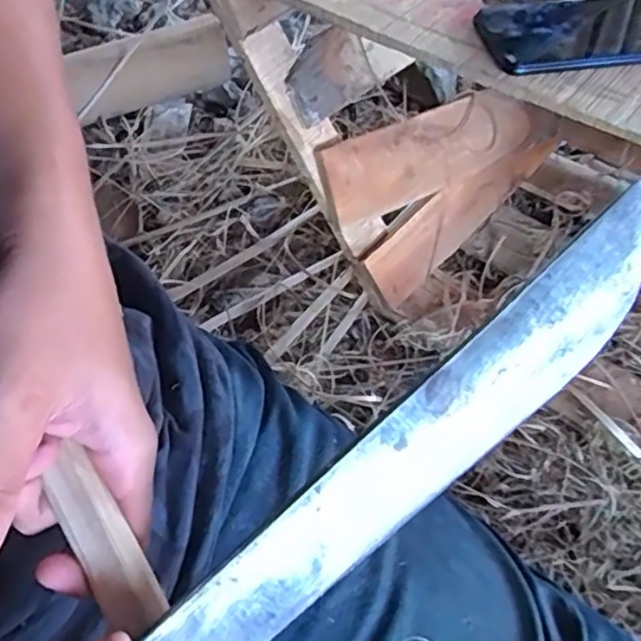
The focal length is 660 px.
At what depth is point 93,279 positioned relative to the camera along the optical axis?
230 millimetres

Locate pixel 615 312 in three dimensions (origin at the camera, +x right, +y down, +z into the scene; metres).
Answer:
(0.102, -0.004, 0.244)

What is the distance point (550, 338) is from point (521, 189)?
0.587 m

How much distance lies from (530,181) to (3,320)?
2.272ft

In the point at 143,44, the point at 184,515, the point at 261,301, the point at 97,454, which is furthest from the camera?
the point at 143,44

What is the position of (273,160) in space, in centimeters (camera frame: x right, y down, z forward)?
(-6.3, -20.9, 84.7)

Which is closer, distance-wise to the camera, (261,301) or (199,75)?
(261,301)

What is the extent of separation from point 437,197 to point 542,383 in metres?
0.479

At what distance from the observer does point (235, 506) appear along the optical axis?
0.362 meters

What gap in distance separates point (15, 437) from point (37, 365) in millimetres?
23

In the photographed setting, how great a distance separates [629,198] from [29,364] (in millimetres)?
210

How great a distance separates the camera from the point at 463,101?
684 mm

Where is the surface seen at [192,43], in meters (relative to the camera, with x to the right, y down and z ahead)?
(-0.162, -0.350, 0.800)

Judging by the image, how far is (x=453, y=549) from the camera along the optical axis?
0.391 metres

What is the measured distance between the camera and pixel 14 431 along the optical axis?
203mm

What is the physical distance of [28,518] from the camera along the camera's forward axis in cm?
23.7

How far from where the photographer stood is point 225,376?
38.9 centimetres

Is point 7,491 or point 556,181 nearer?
point 7,491

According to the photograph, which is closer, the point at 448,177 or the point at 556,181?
the point at 448,177

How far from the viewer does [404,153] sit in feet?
2.147

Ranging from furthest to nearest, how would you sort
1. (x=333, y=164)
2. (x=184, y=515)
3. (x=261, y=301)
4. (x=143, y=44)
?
(x=143, y=44) > (x=261, y=301) > (x=333, y=164) > (x=184, y=515)

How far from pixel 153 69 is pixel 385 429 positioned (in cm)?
75.1

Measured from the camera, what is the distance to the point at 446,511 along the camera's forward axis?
0.419 metres
